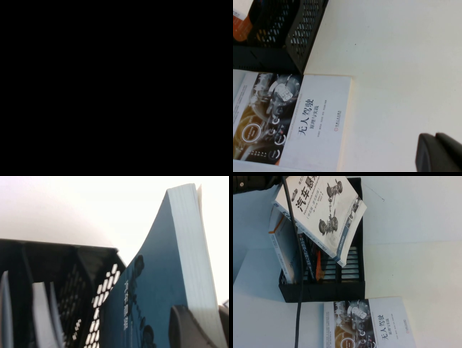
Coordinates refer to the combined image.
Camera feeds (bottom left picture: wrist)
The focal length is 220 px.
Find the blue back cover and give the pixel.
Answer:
(150, 295)

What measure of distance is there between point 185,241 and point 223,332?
0.151ft

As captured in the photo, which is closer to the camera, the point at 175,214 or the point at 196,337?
the point at 196,337

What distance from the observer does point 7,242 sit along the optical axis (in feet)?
1.047

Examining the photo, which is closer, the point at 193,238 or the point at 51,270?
the point at 193,238

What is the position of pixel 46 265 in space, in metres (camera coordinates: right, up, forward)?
(-0.112, -0.006, 0.356)

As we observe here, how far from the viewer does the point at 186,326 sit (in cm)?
8.5

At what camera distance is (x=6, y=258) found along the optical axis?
322 mm

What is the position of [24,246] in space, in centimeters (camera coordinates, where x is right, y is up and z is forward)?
(-13.6, 2.4, 33.0)

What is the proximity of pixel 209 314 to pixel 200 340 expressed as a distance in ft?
0.098

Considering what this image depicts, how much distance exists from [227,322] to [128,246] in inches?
14.11

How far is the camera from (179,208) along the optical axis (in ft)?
0.387

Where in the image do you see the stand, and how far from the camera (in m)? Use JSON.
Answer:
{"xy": [53, 269], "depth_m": 0.364}

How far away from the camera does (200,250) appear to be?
0.354 ft

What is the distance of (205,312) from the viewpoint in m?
0.101

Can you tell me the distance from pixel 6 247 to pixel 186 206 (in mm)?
282

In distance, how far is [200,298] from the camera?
10.2 cm

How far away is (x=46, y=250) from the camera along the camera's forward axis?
0.351m

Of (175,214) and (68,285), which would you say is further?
(68,285)
